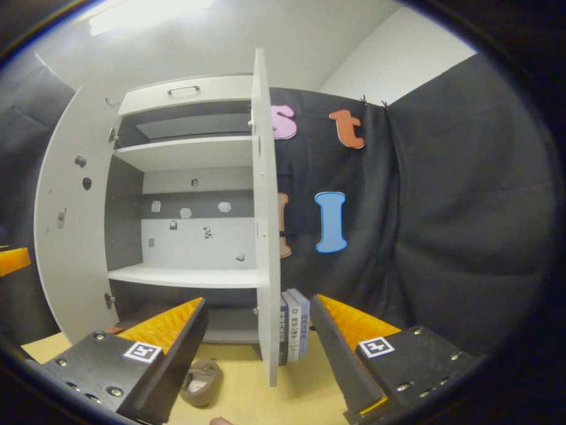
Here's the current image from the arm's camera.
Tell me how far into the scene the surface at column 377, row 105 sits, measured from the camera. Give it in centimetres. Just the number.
108.3
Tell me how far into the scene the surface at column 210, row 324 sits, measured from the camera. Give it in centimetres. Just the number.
51.2
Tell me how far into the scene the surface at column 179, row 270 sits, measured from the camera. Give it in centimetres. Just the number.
64.5
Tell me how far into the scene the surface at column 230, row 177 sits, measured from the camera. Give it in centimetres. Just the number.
80.3
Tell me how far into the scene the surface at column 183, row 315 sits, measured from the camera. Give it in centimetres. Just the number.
10.8
